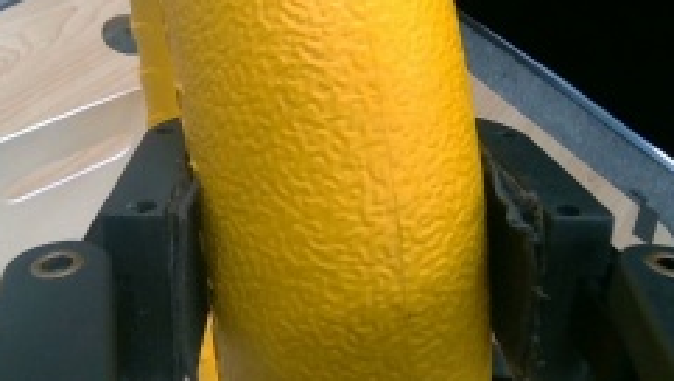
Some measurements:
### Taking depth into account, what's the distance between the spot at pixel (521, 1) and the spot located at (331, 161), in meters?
1.597 m

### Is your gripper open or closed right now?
It's partly open, with its jaws apart on either side of a thick yellow object.

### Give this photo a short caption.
Textured yellow object between dark gripper jaws

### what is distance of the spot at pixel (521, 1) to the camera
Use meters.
1.533 m

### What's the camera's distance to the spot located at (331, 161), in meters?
0.076 m

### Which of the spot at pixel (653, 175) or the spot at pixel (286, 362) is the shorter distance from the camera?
the spot at pixel (286, 362)

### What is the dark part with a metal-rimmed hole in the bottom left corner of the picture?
Part of your gripper

